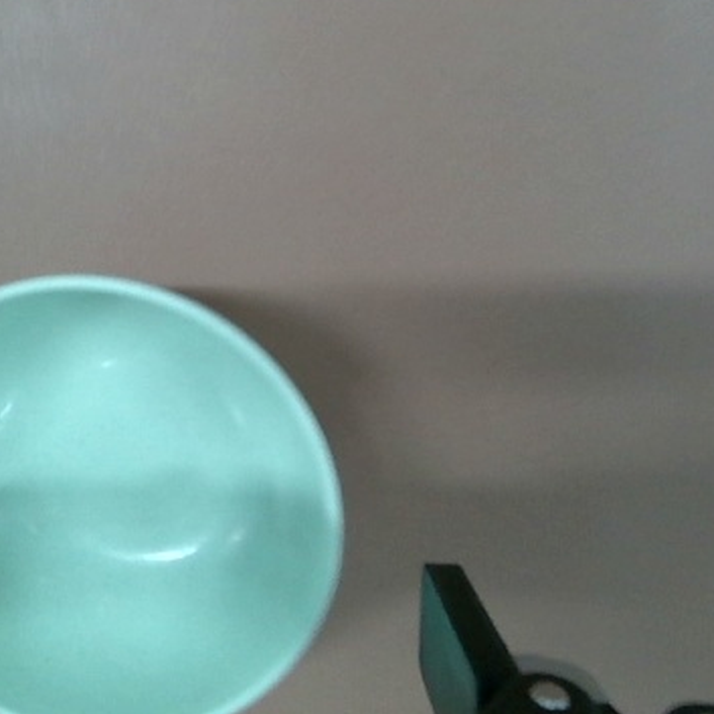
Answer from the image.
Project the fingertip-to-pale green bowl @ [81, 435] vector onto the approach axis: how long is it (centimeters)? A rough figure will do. 9 centimetres or so.
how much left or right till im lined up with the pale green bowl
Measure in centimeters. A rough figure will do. Approximately 4 centimetres to the left.
